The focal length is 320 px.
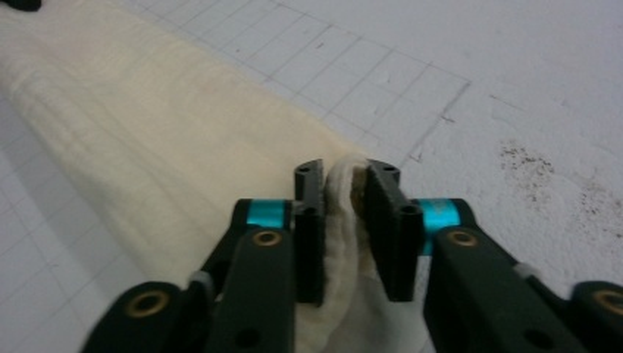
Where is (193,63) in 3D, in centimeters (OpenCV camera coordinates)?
(-5.9, -5.6, 15.9)

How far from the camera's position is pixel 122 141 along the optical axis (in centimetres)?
13.1

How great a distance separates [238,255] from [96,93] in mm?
145

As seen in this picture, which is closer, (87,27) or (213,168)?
(213,168)

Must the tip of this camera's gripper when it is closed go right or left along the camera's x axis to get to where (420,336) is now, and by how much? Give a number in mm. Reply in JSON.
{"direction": "right", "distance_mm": 20}

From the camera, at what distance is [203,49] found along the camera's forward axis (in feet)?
0.562

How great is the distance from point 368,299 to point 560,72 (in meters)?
0.128

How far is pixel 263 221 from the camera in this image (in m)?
0.079

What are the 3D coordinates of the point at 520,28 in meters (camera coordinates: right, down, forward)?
(0.100, -0.070, 0.151)

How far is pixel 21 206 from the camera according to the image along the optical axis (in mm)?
135

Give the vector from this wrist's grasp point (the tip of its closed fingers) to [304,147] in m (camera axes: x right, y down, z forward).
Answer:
(-0.011, -0.017, 0.004)

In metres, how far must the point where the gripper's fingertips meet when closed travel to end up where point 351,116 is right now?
0.041

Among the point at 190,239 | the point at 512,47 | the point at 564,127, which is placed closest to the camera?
the point at 190,239

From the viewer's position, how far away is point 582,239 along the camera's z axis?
0.324 ft

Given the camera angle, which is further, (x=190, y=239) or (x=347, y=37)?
(x=347, y=37)

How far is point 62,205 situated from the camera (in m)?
0.132

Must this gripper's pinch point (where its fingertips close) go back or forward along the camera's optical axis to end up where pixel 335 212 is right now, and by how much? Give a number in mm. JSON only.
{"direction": "back", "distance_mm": 18}

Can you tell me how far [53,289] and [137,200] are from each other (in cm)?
4.6

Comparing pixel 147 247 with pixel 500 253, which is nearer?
pixel 500 253

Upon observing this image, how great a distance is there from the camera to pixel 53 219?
0.423ft

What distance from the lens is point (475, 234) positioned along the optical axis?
0.067 m

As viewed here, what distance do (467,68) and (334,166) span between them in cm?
8.7

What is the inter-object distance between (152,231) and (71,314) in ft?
0.141

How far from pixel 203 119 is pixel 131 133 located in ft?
0.105

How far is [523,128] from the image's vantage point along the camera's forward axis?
0.122 metres

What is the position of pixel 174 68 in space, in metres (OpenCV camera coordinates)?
(-0.068, -0.054, 0.159)

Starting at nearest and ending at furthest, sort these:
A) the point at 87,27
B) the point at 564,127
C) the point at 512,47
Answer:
1. the point at 564,127
2. the point at 512,47
3. the point at 87,27
